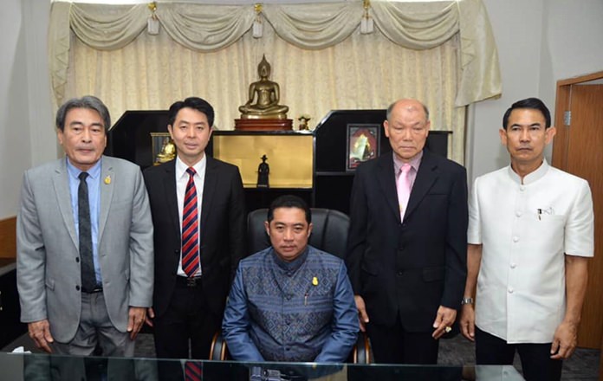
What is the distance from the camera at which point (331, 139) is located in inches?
158

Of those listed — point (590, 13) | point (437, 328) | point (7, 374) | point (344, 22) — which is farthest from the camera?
point (344, 22)

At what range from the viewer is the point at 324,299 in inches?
74.5

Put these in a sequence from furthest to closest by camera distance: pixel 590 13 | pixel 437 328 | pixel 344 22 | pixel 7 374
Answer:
pixel 344 22 > pixel 590 13 > pixel 437 328 > pixel 7 374

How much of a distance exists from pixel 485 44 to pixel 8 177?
4.16 meters

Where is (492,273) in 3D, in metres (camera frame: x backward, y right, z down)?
(-1.92, 0.79, 0.34)

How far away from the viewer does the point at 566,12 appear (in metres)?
3.62

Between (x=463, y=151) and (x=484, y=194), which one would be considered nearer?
(x=484, y=194)

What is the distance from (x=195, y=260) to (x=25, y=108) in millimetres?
3181

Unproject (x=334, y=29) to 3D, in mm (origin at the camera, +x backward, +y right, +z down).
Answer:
(-4176, 301, -1458)

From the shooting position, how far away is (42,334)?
1.87 metres

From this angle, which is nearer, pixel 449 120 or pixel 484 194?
pixel 484 194

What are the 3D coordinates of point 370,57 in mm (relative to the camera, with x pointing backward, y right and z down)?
(-4410, 656, -1267)

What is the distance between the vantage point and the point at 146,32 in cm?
444

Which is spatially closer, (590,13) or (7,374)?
(7,374)

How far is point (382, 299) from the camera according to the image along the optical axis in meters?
1.94

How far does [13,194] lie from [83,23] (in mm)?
1655

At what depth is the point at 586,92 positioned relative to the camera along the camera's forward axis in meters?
3.39

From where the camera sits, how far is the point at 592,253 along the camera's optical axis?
181cm

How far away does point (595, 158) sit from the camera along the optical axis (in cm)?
332

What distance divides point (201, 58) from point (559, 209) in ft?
11.8

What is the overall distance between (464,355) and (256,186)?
81.9 inches

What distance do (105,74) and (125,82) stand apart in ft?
0.66
